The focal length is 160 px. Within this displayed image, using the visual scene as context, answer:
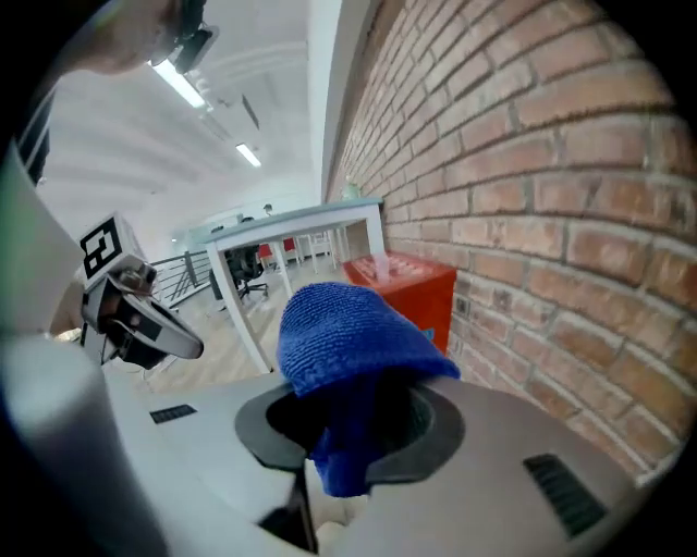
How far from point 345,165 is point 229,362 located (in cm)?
169.5

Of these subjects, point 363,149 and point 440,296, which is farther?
point 363,149

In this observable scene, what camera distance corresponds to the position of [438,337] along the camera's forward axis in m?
0.352

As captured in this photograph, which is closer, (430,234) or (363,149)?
(430,234)

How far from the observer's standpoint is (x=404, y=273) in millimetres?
346

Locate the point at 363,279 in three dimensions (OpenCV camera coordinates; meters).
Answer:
(0.029, -0.001, 0.383)

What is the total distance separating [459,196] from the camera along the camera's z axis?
29.0cm

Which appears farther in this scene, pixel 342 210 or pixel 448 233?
pixel 342 210

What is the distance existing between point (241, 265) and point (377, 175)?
2.079 m

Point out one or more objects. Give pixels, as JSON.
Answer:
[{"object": "blue cloth", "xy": [350, 336]}]

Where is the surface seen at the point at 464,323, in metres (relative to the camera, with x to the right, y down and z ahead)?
(0.284, 0.111, 0.355)

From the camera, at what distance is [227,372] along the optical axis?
2.599 feet

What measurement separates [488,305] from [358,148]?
38.52 inches

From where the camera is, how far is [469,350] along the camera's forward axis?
0.341 meters

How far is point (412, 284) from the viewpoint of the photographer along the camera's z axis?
0.947 ft

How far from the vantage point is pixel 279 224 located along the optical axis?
2.016 feet

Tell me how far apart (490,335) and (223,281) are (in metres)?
0.928

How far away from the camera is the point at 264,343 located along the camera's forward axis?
1096mm
